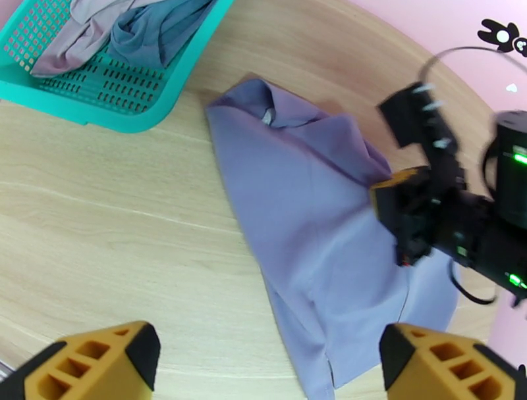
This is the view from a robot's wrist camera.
<question>In the end effector's frame, what displacement reaches the cloth at <149, 35>?
A: right by 134mm; down by 144mm; forward by 250mm
B: left by 134mm; up by 144mm; forward by 250mm
C: left by 134mm; down by 144mm; forward by 250mm
D: right by 134mm; up by 144mm; forward by 250mm</question>
<answer>B</answer>
<question>What's the distance from the claw tips to the mauve garment at <299, 174>?
A: 47mm
B: 226mm
C: 21mm
D: 103mm</question>
<answer>B</answer>
